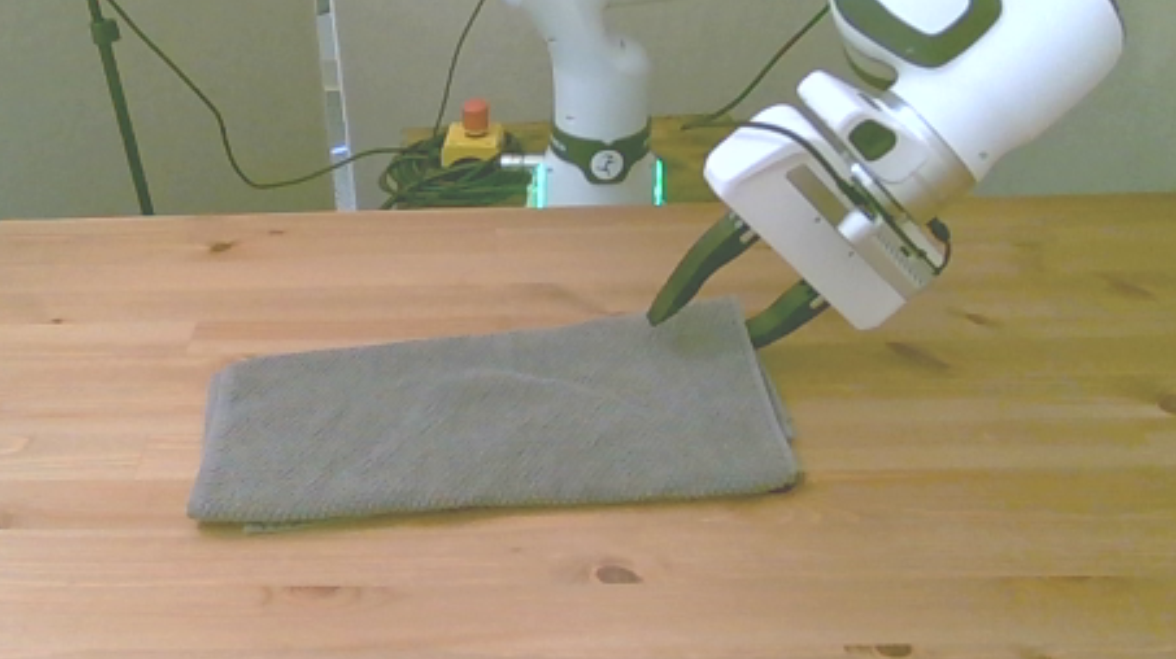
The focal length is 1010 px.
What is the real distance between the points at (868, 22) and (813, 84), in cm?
5.2
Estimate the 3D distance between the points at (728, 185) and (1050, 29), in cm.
21.0
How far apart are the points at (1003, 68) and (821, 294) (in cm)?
19.3
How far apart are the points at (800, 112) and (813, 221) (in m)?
0.078
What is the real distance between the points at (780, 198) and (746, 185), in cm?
2.9
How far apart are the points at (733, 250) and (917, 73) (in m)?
0.162
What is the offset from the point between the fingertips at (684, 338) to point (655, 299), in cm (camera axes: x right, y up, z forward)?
-2.6, 2.9, -2.4
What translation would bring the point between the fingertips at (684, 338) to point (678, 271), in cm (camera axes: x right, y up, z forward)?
-1.2, 5.0, -3.4
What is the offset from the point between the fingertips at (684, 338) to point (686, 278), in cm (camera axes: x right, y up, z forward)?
-0.9, 4.4, -4.5
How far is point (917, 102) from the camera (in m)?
0.654
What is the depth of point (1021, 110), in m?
0.633
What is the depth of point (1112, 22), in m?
0.615
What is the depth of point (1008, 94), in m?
0.630
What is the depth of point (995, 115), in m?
0.638
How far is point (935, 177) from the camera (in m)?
0.653
